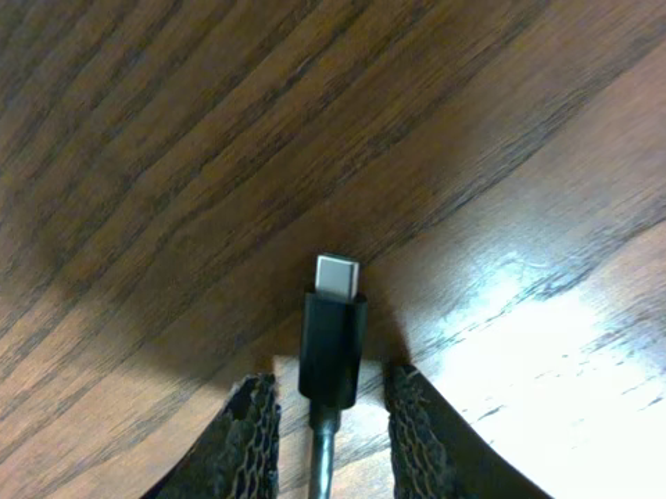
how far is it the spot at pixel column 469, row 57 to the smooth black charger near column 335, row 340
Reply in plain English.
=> Roughly 0.054 meters.
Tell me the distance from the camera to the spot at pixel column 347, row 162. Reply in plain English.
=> It's 0.079 meters away.
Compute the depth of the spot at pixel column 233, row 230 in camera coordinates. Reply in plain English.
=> Depth: 0.085 meters.
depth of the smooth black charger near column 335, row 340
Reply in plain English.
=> That's 0.085 meters.
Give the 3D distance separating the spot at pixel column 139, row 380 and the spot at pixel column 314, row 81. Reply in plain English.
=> That's roughly 0.075 meters.
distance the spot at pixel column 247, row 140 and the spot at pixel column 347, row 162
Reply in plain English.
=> ~0.018 meters
